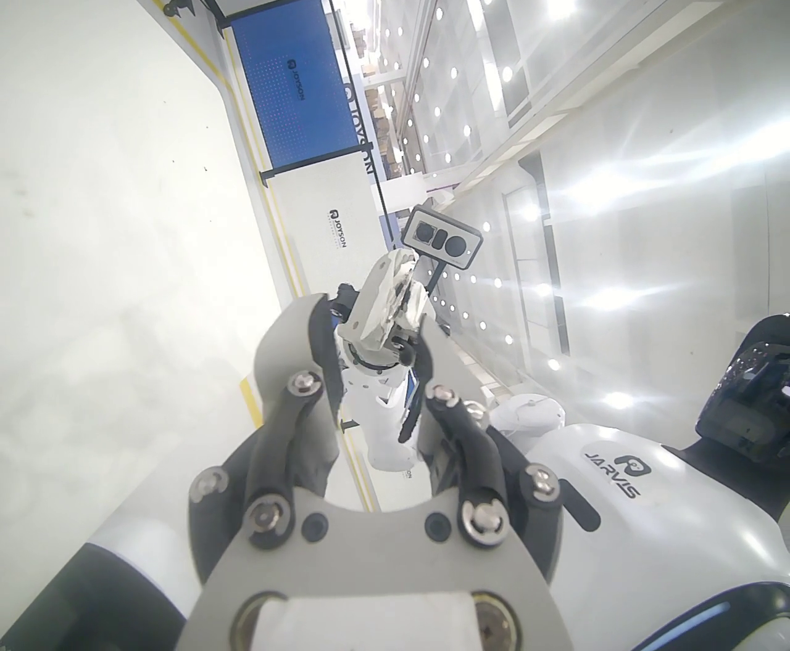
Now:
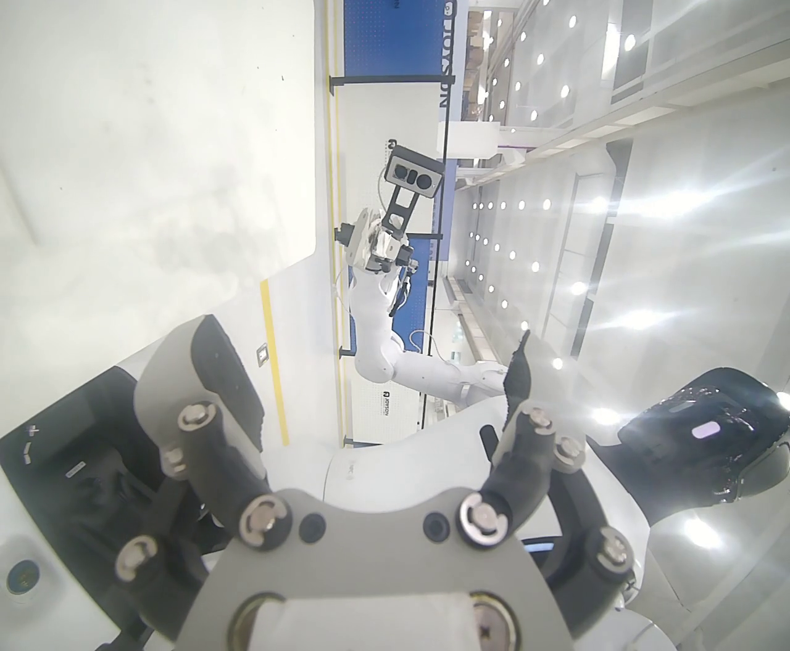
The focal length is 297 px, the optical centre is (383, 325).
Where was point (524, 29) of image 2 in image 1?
[415, 91]
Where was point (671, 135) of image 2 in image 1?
[572, 135]
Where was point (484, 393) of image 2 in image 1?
[528, 435]
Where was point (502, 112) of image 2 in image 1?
[420, 163]
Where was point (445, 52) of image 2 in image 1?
[357, 128]
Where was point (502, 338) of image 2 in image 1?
[492, 358]
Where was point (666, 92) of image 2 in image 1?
[555, 101]
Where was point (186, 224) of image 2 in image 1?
[111, 355]
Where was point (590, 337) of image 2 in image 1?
[573, 330]
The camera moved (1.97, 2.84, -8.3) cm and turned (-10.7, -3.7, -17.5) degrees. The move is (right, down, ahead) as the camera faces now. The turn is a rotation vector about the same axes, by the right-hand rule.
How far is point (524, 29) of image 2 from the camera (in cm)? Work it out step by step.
In image 1: (415, 91)
Lens distortion: too large to triangulate
Depth: about 519.6 cm
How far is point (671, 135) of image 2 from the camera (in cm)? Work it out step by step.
In image 1: (572, 135)
Lens distortion: too large to triangulate
Depth: about 276.5 cm
